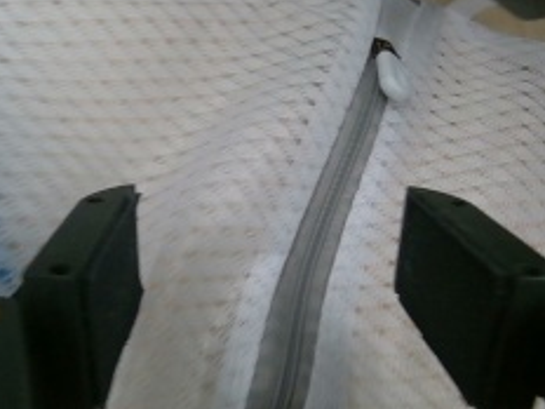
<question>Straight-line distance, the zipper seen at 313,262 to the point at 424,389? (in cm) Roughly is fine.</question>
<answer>4 cm.</answer>
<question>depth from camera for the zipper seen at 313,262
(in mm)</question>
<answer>138 mm.</answer>
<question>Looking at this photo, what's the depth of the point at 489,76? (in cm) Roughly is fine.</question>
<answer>18 cm.</answer>
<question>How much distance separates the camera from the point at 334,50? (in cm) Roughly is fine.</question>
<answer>17 cm.</answer>
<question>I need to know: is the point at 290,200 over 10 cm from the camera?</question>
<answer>Yes.</answer>
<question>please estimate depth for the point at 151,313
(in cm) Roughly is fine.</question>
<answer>12 cm.</answer>
